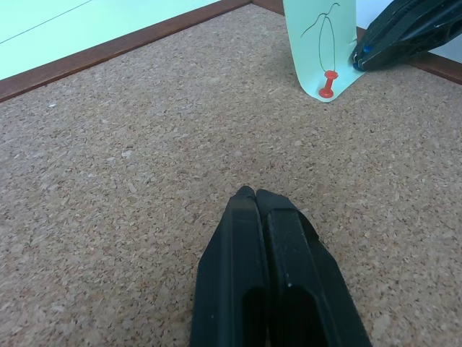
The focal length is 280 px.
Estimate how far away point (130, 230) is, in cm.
10.0
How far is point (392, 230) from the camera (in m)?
0.099
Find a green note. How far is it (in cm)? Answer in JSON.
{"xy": [321, 27], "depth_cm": 14.3}
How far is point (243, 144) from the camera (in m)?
0.126
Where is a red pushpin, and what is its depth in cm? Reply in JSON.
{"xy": [326, 92], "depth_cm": 14.6}
